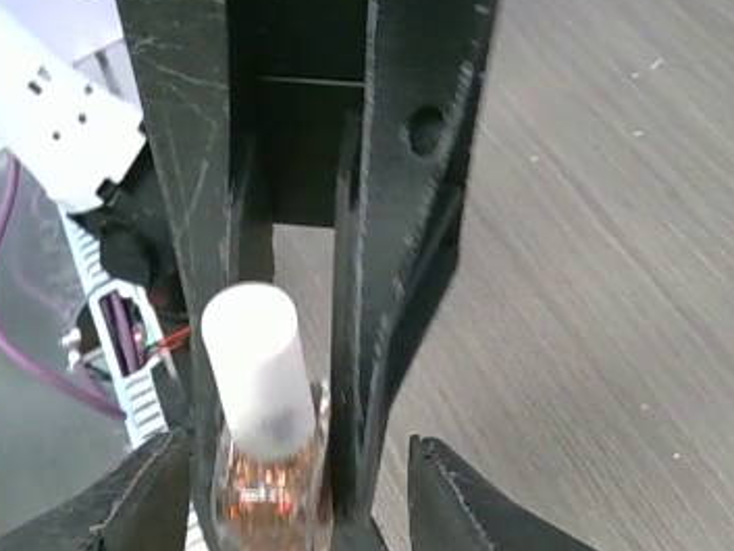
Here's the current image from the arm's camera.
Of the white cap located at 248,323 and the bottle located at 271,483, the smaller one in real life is the white cap.
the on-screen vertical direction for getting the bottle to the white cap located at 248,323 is up
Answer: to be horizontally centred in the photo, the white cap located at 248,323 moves right.
